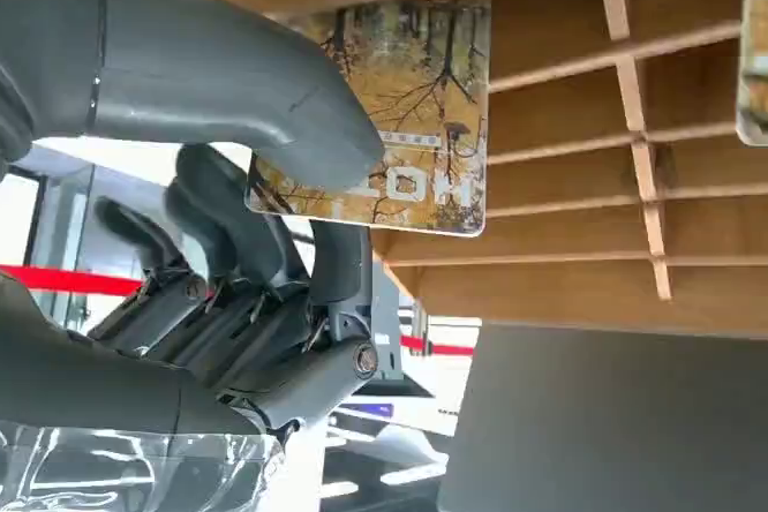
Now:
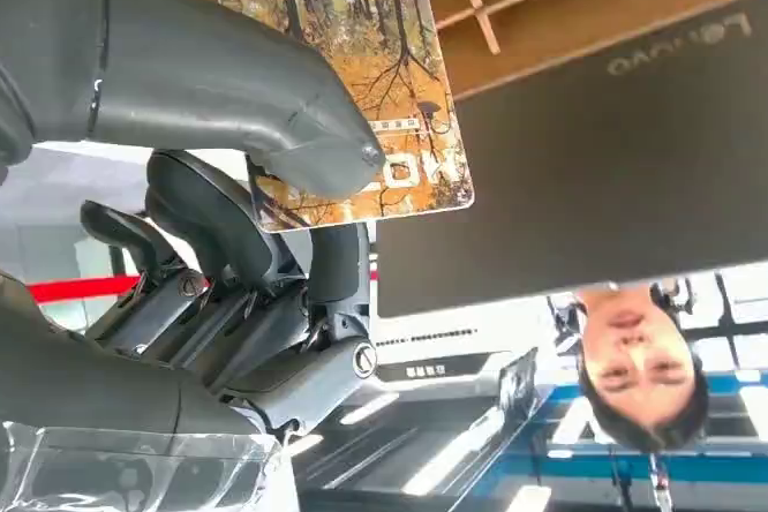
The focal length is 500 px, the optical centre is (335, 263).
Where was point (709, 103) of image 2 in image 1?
out of view
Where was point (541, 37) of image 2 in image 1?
[748, 302]
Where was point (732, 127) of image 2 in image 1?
out of view
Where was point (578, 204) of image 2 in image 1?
[739, 491]
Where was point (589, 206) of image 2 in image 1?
[756, 502]
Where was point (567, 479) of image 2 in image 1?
out of view
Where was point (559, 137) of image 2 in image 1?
[731, 389]
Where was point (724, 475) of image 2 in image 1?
out of view
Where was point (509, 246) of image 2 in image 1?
[628, 501]
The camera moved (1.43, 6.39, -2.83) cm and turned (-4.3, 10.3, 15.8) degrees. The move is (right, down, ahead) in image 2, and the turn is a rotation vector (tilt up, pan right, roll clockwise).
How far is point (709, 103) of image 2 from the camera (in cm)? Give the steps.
Match in image 1: out of view, so can't triangulate
Depth by eye ≈ 23.6 cm
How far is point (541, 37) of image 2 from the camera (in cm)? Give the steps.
Match in image 1: (748, 302)
Lens distortion: small
With the camera's turn undone = (748, 302) rotated by (4.3, -10.3, -15.8) degrees = (608, 173)
Parallax in y = 173 − 37 = 136 px
Pixels from centre = 173 − 263 = -90 px
Depth = (focal length × move down − pixels from centre × move ahead) / parallax = (500 × 6.39 − (-90) × (-2.83)) / 136 = (3195 − 254.7) / 136 = 2940.3 / 136 = 21.6 cm
